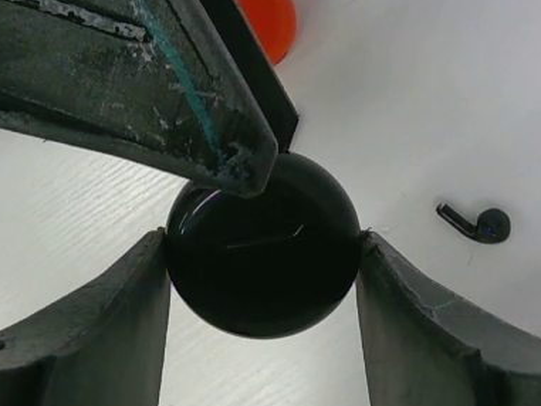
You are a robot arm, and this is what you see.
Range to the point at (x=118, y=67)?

about 10 centimetres

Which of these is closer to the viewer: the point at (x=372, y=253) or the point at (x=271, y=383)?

the point at (x=372, y=253)

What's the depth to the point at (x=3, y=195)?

about 30 centimetres

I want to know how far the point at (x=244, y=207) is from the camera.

about 13 centimetres

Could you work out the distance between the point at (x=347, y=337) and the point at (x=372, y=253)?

about 15 centimetres

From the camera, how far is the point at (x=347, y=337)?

about 27 centimetres

